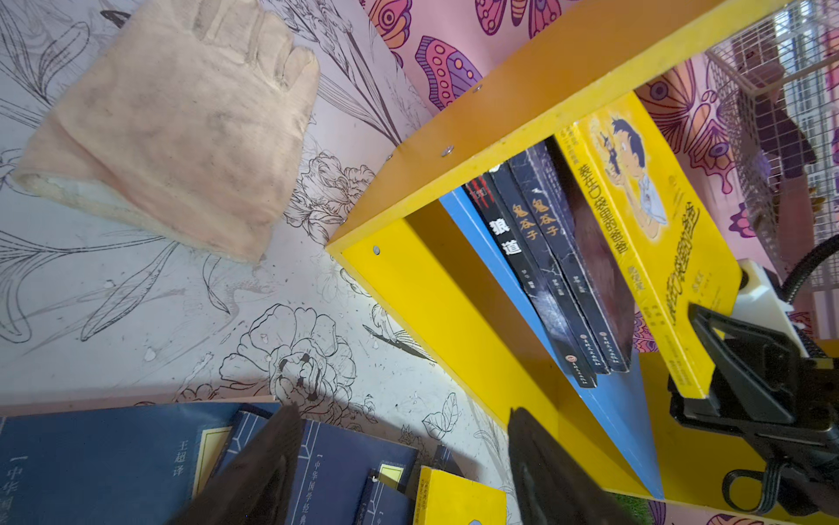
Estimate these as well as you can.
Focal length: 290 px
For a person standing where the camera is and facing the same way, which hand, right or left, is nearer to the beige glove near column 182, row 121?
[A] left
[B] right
A
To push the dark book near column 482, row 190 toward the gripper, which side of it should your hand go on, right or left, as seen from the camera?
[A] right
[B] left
A
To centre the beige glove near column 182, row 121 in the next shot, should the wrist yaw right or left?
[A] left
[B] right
A
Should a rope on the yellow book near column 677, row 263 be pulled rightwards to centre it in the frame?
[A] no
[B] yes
A
